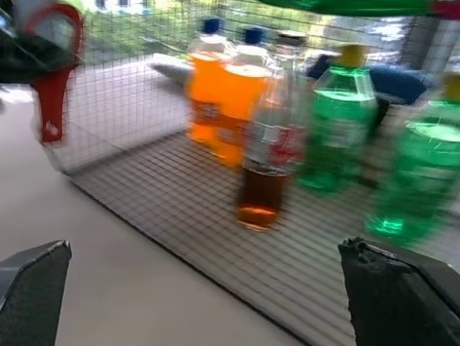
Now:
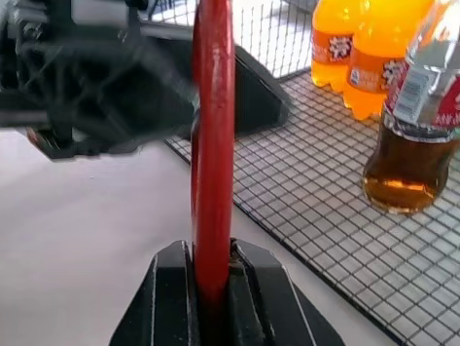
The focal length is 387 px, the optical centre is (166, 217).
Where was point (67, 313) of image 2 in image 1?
out of view
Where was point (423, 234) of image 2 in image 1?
[271, 241]
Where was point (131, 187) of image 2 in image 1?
[40, 212]
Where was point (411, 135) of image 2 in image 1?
[258, 170]
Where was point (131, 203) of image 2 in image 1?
[41, 225]
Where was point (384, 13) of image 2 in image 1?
[238, 89]
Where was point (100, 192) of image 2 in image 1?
[10, 216]
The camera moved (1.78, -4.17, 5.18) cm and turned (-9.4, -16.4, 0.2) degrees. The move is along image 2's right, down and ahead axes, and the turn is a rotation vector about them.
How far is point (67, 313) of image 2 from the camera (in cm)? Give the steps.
In image 1: out of view, so can't triangulate
Estimated depth ≈ 25.6 cm
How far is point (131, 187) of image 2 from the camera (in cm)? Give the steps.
In image 1: (40, 212)
Lens distortion: small
With the camera's turn undone = (40, 212) rotated by (9.4, 16.4, -0.2) degrees = (154, 149)
Parallax in y = 149 - 187 = -38 px
Pixels from centre = 149 - 217 = -68 px
Depth = (focal length · move down - pixels from centre · move ahead) / parallax = (387 · (-4.17) - (-68) · 5.18) / (-38) = (-1613.79 - (-352.24)) / (-38) = -1261.55 / (-38) = 33.2 cm
